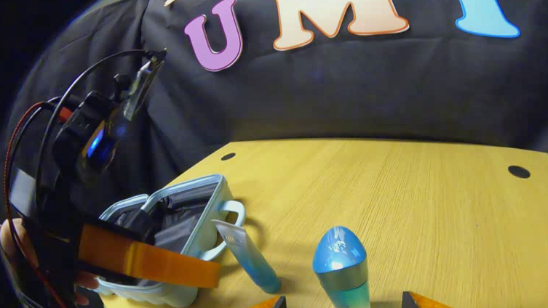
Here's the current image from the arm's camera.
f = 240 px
### Give the 3D distance separating the spot at (391, 111) and the spot at (274, 221).
0.455 meters

### is the spot at (367, 248) closer than 0.4 meters to the camera
yes

### Identify whichever of the spot at (328, 196) and the spot at (298, 272) lies farther from the camera.
the spot at (328, 196)

### How far does the spot at (324, 51) lie from the point of view of this shot?
0.611 meters

### Need depth of the spot at (391, 111) from the camera.
0.585 meters

### What distance separates the spot at (328, 196) from the spot at (367, 248)?
0.171 meters

### Check which of the spot at (274, 221) and the spot at (487, 255) is farther from the camera.
the spot at (274, 221)

